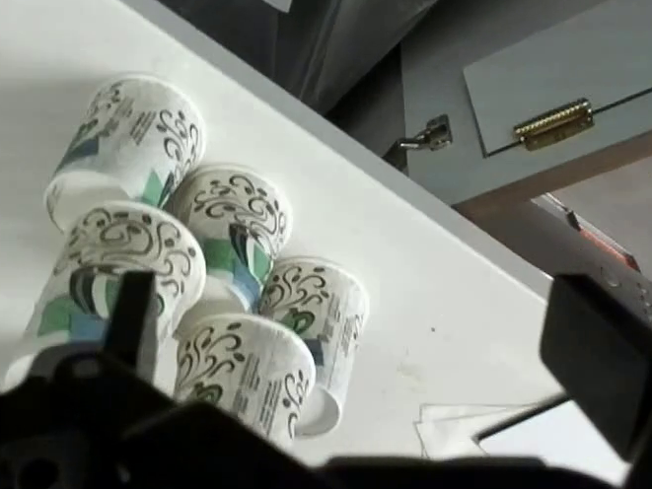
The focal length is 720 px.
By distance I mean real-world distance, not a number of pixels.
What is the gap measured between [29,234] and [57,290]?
0.234 meters

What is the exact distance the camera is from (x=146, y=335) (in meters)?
0.135

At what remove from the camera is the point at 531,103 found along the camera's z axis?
613mm

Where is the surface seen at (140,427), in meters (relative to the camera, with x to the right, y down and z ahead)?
(-0.024, 0.024, 0.093)

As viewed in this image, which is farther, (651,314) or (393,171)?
(651,314)

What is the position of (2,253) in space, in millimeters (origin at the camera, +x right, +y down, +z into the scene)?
(-264, 8, 562)

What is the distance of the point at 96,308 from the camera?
1.094ft

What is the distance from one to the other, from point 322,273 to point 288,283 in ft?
0.086

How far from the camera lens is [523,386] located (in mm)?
603

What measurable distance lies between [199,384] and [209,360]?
17 mm

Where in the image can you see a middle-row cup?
(117, 268)

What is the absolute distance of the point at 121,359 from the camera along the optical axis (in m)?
0.122

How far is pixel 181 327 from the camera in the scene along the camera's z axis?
45.3 cm

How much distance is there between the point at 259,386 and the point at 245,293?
62mm

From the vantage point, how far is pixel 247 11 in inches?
34.14

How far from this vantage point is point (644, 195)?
142.7cm

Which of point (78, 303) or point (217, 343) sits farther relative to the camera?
point (217, 343)
